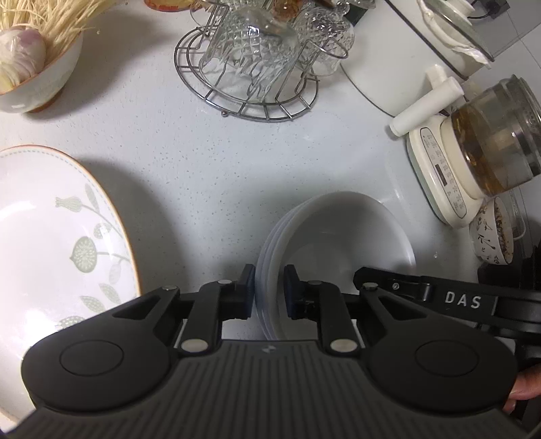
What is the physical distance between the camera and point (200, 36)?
0.778 feet

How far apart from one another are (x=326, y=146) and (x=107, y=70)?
0.812 feet

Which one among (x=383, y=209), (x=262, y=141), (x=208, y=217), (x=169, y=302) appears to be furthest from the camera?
(x=262, y=141)

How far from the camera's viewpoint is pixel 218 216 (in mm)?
194

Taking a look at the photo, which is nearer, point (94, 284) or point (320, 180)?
point (94, 284)

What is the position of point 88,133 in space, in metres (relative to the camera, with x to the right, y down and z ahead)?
(-0.155, -0.067, 0.168)

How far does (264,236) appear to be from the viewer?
20.4cm

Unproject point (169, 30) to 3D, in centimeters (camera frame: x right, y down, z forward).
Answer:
(-12.2, -22.0, 22.9)

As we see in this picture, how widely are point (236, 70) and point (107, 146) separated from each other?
12.2cm

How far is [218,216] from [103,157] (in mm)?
109

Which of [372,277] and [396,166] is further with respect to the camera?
[396,166]

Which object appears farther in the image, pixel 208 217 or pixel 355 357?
pixel 208 217

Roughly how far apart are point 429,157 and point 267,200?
0.230m

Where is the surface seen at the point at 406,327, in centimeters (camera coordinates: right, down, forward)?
(4.1, 3.5, 6.3)

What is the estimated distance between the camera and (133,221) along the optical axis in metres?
0.168

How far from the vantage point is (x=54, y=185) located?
0.391 ft

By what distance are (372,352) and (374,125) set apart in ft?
1.029

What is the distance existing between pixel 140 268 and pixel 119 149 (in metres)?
0.098

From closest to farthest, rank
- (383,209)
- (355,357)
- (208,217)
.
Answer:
(355,357) → (383,209) → (208,217)

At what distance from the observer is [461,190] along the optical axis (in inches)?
11.81

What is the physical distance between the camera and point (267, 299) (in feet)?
0.426

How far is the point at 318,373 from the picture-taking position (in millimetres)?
49

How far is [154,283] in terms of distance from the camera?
162 mm
